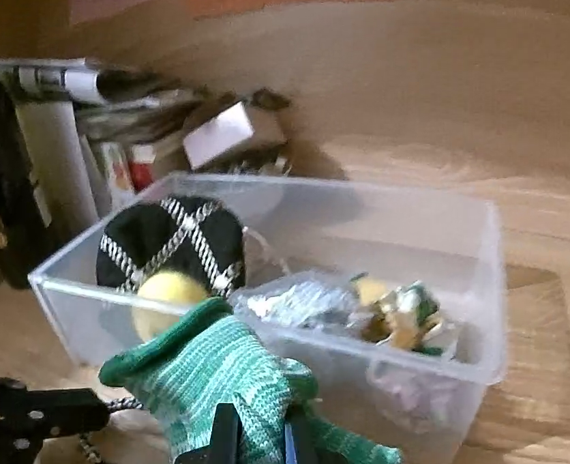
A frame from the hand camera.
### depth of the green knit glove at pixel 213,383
5in

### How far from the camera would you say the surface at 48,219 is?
14in

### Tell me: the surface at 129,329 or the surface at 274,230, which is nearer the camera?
the surface at 129,329

